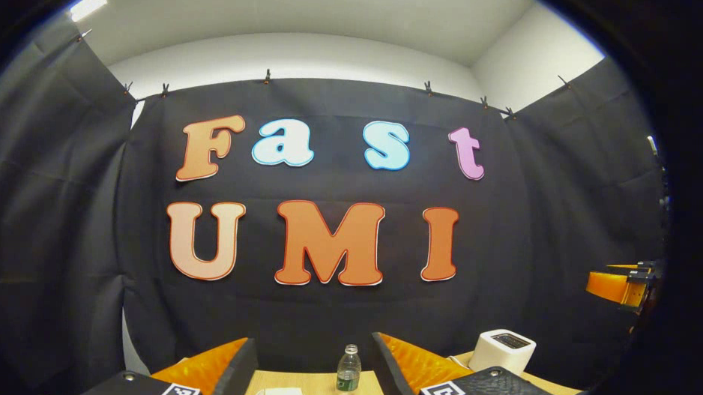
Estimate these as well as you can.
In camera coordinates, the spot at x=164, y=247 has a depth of 661mm.
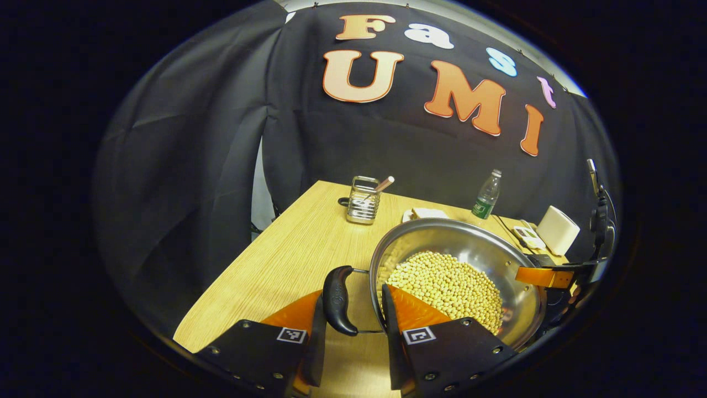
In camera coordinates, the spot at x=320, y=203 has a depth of 474mm.
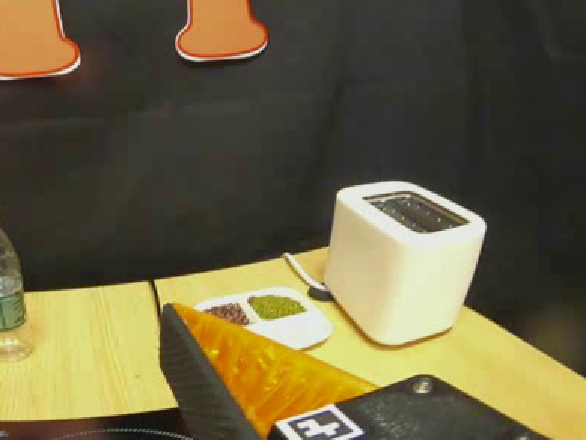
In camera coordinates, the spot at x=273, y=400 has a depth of 112mm.
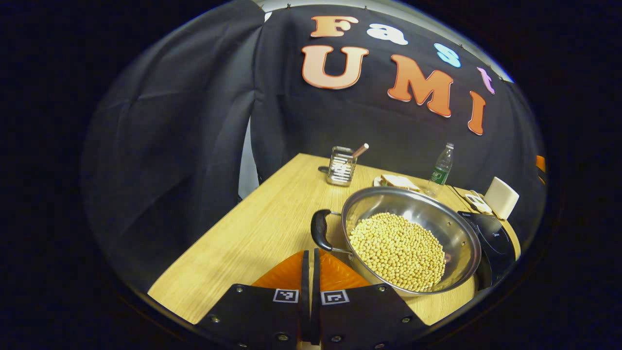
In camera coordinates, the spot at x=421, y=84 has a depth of 463mm.
